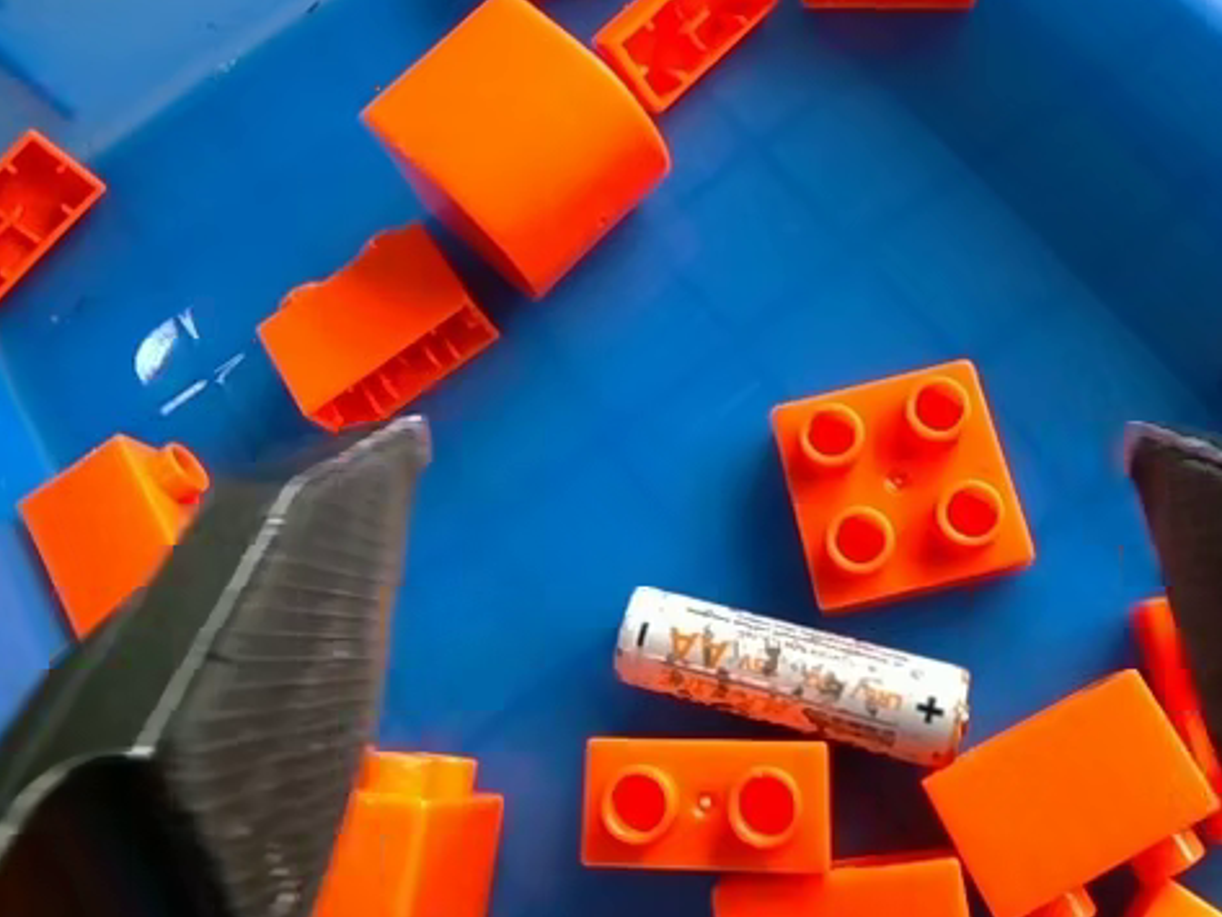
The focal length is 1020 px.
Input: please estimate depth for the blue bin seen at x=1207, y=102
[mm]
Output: about 170 mm
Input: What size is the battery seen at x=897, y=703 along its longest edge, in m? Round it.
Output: about 0.05 m
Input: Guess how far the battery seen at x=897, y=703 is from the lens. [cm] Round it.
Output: about 13 cm
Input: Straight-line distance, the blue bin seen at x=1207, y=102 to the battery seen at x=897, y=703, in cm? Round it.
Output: about 11 cm
